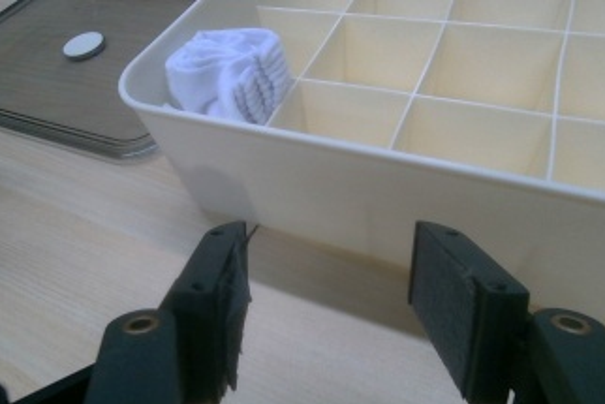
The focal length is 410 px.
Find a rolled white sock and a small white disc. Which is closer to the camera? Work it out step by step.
Rolled white sock: at (230, 70), depth ≈ 19.2 cm
Small white disc: at (83, 46), depth ≈ 35.1 cm
Depths: 19.2 < 35.1
Closer to the camera: rolled white sock
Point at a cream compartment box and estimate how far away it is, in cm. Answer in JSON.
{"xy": [457, 188], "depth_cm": 13.1}
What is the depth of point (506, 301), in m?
0.069
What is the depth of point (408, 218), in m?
0.158
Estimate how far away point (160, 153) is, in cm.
26.1
